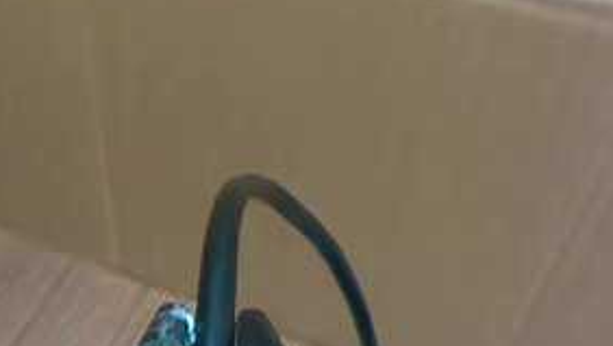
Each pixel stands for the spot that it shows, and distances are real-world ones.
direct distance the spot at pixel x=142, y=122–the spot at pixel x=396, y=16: 10.0 inches
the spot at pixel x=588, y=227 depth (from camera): 20.9 inches
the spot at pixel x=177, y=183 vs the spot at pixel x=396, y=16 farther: the spot at pixel x=177, y=183
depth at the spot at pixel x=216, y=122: 22.6 inches
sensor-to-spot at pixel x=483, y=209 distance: 21.7 inches
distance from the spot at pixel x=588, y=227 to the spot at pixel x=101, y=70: 15.4 inches
